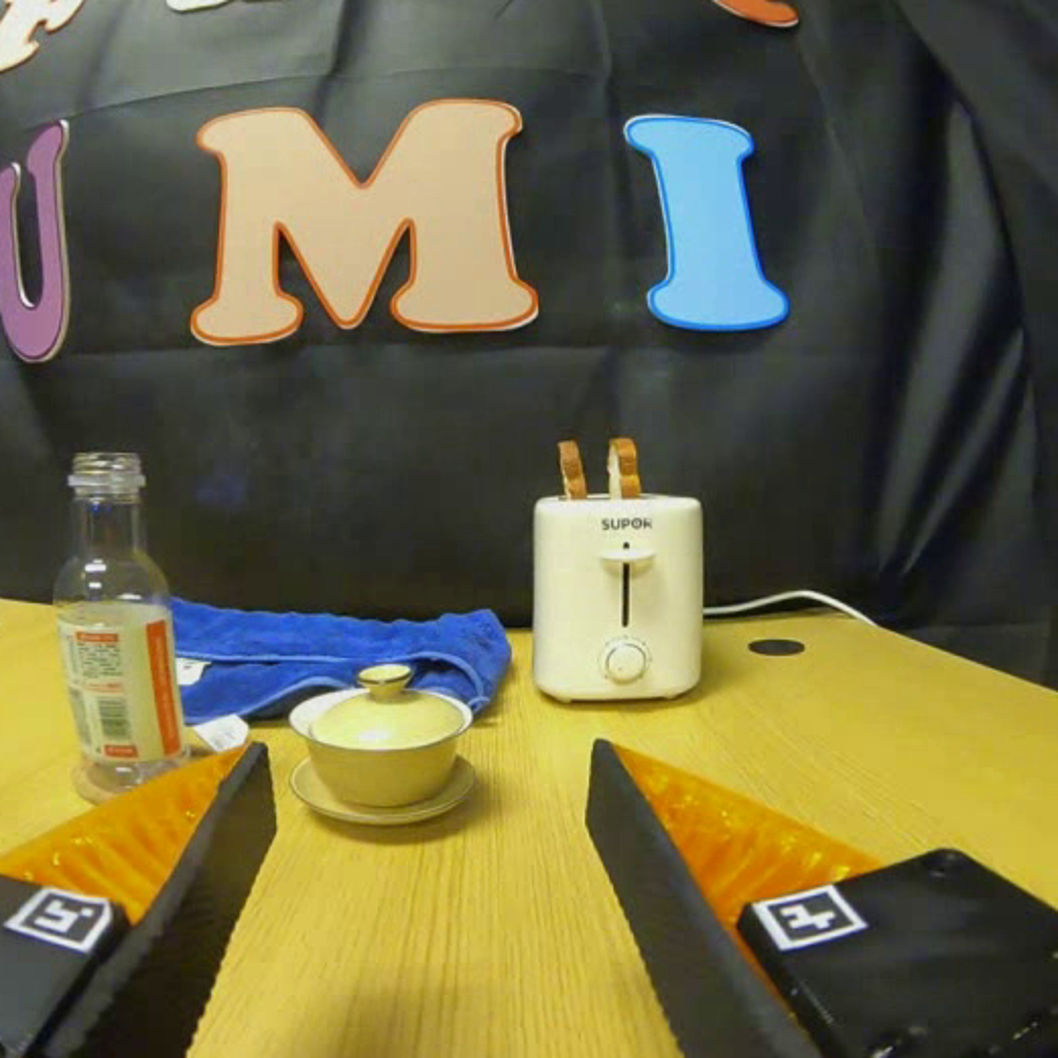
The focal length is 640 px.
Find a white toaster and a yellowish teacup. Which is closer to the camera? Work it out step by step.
White toaster: pixel (618, 591), depth: about 44.1 cm
Yellowish teacup: pixel (382, 742), depth: about 27.5 cm
Comparison: 27.5 < 44.1
Closer to the camera: yellowish teacup
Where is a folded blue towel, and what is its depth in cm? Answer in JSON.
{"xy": [340, 652], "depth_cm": 48.8}
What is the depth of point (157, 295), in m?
0.66
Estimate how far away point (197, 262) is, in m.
0.65
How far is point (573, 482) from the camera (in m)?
0.53
